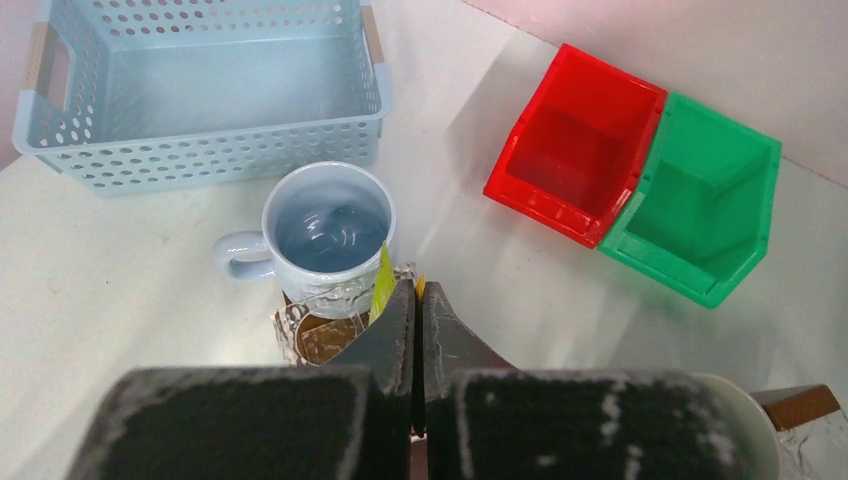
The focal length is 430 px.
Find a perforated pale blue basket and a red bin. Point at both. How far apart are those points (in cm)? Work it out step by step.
Perforated pale blue basket: pixel (225, 90), depth ~ 47.0 cm
Red bin: pixel (569, 165), depth ~ 48.0 cm
Offset in the image plane ~ 38.9 cm
Depth offset = 48.0 - 47.0 = 1.0 cm
Total distance = sqrt(offset in the image plane**2 + depth offset**2) = sqrt(38.9**2 + 1.0**2) = 38.9 cm
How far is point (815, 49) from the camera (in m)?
0.438
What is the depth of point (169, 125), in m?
0.443
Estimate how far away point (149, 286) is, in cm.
37.2
